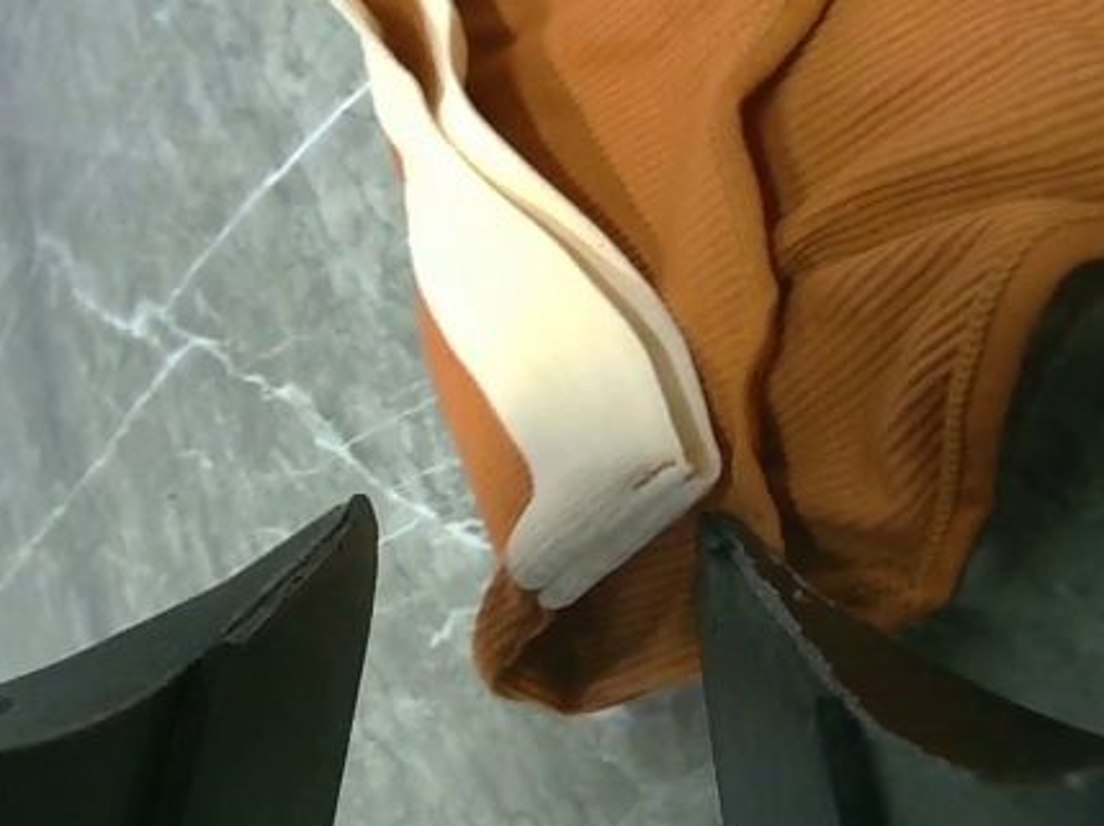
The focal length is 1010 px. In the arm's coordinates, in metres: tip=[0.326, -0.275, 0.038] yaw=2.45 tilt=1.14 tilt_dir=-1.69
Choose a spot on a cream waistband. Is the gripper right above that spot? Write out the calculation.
Cream waistband: at (564, 335)
Spot straight below the gripper: (553, 536)
Error right in the image ≈ -0.002 m
Error up in the image ≈ 0.031 m
Image right, in the arm's axes = (cos(yaw), sin(yaw)) = (cos(2.45), sin(2.45)) = (-0.770, 0.638)
Image up, in the arm's axes = (-sin(yaw), cos(yaw)) = (-0.638, -0.770)
Move = error right × image right + error up × image up = -0.002 × (-0.770, 0.638) + 0.031 × (-0.638, -0.770) = (-0.018, -0.025) m
Target = tip + move = (0.326, -0.275) + (-0.018, -0.025) = (0.308, -0.300) m
Distance to move = √((-0.018)² + (-0.025)²) = 0.031 m
Lined up (within 0.02 m)? 0.031 ≥ 0.02, so no
